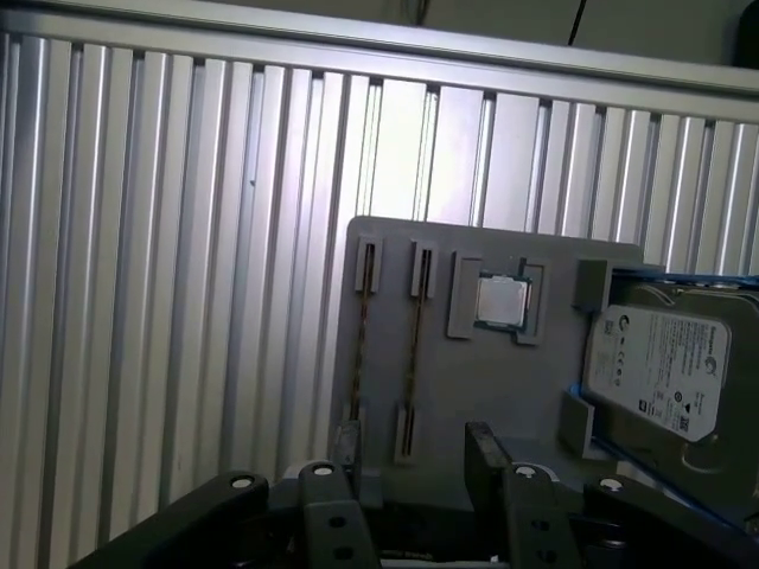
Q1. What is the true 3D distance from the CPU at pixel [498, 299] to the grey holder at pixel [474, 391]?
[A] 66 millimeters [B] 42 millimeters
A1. A

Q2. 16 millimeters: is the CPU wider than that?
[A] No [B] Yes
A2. B

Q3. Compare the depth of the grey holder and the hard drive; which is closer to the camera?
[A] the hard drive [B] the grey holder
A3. A

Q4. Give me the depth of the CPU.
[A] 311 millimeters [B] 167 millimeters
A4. A

